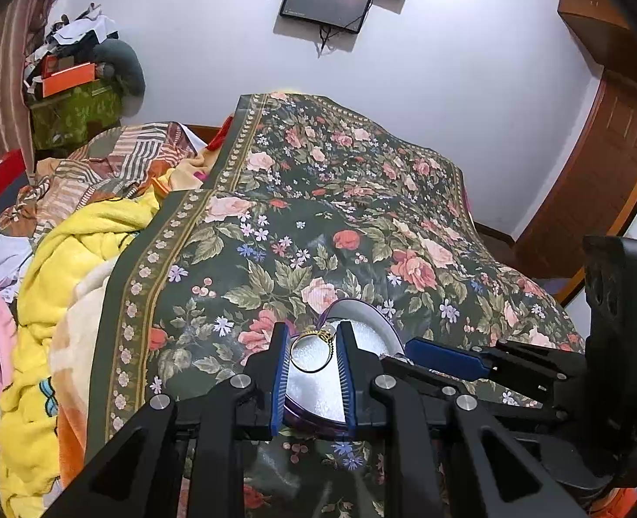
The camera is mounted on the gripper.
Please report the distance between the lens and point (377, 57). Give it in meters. Somewhere near 1.054 m.
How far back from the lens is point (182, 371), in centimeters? Maybe 14.4 cm.
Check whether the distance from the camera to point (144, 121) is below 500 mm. No
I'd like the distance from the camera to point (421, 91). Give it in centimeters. 117.8 cm or so.
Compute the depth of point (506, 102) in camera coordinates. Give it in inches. Approximately 45.5 in.
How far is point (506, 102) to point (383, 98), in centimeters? Around 84.7 cm.
